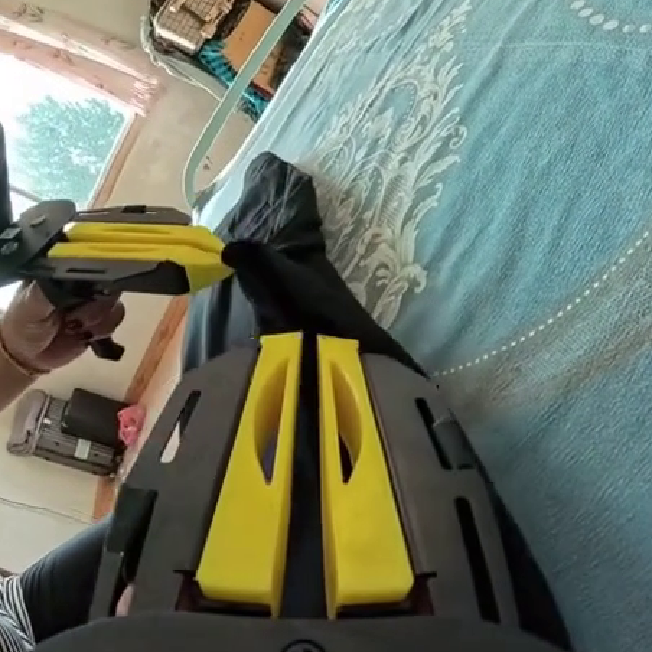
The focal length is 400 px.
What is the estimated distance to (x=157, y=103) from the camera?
2.892 meters

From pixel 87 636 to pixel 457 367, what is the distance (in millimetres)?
195

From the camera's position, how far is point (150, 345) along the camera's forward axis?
13.045ft

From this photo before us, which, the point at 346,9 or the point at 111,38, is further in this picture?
the point at 111,38

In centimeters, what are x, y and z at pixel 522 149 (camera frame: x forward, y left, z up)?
(22.7, -12.4, 11.2)

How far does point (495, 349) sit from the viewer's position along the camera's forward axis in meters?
0.191

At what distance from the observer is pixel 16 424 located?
3.516 meters

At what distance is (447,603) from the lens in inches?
2.12

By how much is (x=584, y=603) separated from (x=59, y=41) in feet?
12.765

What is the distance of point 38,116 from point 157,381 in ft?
9.177

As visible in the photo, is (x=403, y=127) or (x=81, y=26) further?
(x=81, y=26)

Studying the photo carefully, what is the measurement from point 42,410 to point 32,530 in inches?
50.61

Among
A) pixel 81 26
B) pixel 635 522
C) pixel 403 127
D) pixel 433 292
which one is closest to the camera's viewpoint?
pixel 635 522

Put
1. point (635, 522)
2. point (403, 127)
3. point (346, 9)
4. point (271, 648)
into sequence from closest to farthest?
point (271, 648) → point (635, 522) → point (403, 127) → point (346, 9)

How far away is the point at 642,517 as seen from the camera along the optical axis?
106 millimetres

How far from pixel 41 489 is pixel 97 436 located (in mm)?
874

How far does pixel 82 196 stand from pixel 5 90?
1.280 metres

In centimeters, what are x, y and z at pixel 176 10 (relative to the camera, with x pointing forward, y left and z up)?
(185.7, 83.3, 184.9)

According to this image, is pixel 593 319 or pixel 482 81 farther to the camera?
pixel 482 81

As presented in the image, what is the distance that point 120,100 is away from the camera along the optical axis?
2.749m

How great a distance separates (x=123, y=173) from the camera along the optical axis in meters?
3.144

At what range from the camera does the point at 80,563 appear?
405 mm

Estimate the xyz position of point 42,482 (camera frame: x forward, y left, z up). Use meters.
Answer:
(3.432, 3.006, -1.623)
